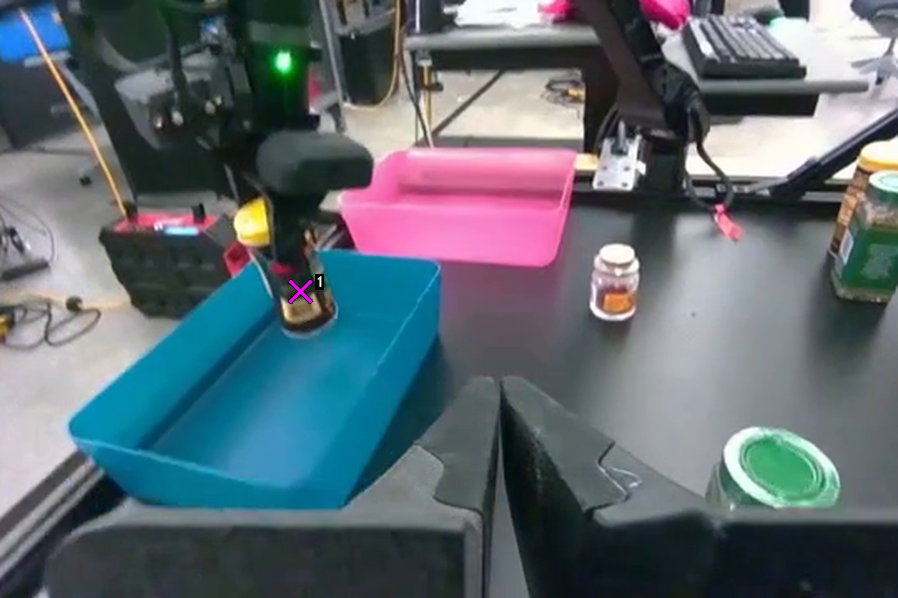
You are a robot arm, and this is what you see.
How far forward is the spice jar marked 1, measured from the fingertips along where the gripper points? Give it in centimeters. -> 30.3 centimetres.
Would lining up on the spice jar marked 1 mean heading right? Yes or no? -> No.
